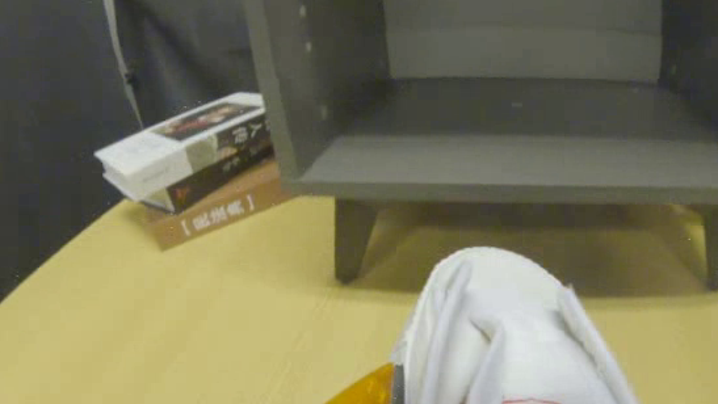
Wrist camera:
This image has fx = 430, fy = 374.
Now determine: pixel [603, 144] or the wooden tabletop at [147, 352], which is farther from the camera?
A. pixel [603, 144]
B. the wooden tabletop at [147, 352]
B
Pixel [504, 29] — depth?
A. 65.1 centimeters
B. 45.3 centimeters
B
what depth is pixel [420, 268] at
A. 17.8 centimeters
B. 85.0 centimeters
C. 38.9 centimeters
C
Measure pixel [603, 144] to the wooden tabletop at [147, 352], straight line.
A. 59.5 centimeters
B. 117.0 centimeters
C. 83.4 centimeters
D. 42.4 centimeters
D
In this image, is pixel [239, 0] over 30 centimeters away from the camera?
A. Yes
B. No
A
